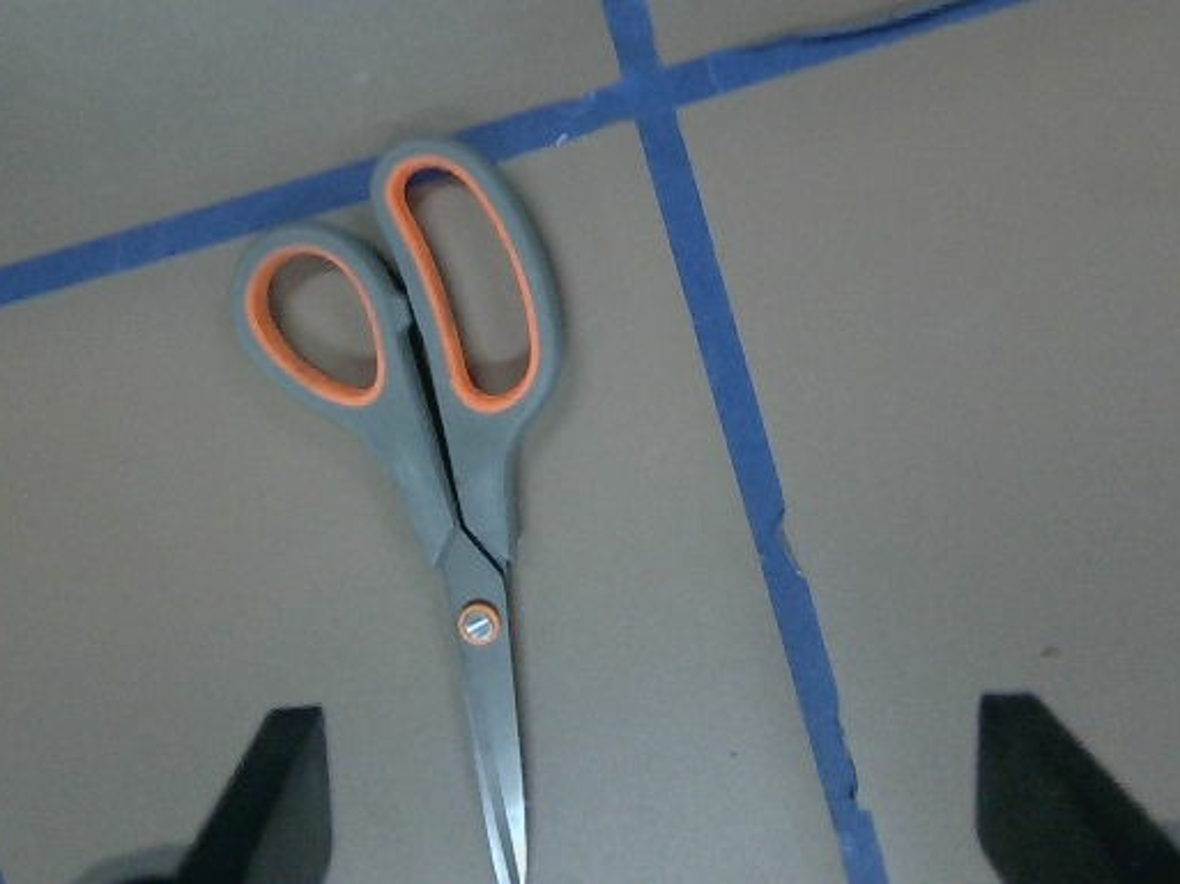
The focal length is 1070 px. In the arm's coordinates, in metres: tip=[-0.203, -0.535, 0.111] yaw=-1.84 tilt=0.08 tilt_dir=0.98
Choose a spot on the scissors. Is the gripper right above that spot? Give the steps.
Scissors: at (447, 433)
Where the gripper would land: (650, 533)
Error right in the picture: about -0.050 m
Error up in the picture: about 0.026 m
Picture right, in the arm's axes = (cos(yaw), sin(yaw)) = (cos(-1.84), sin(-1.84)) = (-0.266, -0.964)
Picture up, in the arm's axes = (-sin(yaw), cos(yaw)) = (0.964, -0.266)
Move = error right * picture right + error up * picture up = -0.050 * (-0.266, -0.964) + 0.026 * (0.964, -0.266) = (0.038, 0.041) m
Goal = tip + move = (-0.203, -0.535) + (0.038, 0.041) = (-0.165, -0.494) m
Distance to move = sqrt(0.038^2 + 0.041^2) = 0.056 m
Lined up (within 0.02 m)? 0.056 >= 0.02, so no
